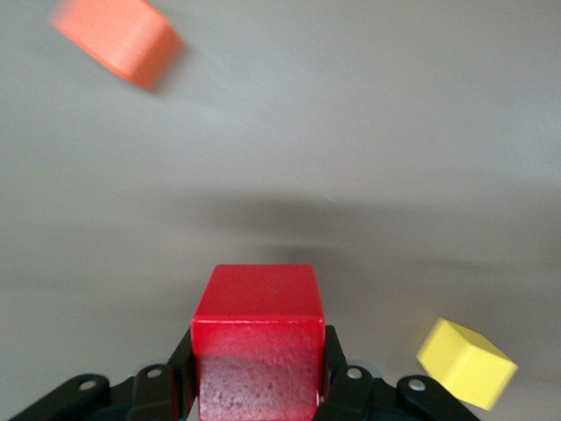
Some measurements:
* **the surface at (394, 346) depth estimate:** 33 centimeters.
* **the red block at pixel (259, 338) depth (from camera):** 13 centimeters.
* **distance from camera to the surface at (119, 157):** 28 centimeters.
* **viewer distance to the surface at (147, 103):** 27 centimeters.
